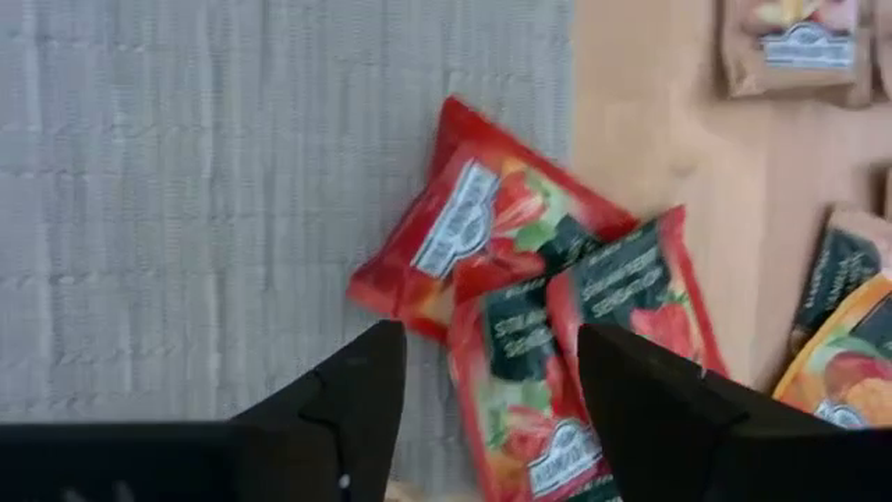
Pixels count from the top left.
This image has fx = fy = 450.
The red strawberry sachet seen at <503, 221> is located 0.034 meters from the end effector's fingertips.
